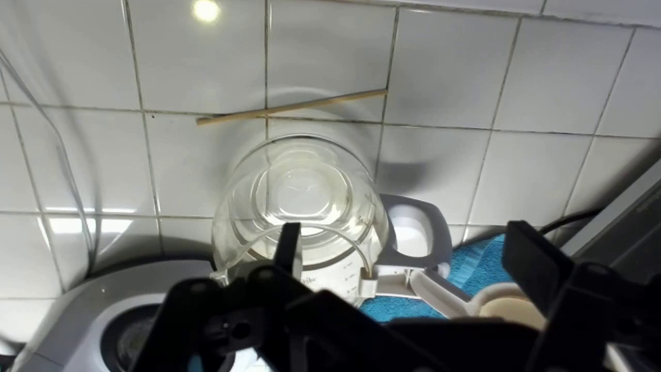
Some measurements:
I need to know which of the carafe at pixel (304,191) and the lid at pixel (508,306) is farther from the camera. The carafe
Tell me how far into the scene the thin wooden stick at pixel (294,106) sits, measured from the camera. 35.6 cm
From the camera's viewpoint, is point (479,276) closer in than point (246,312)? No
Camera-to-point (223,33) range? 32.5 cm
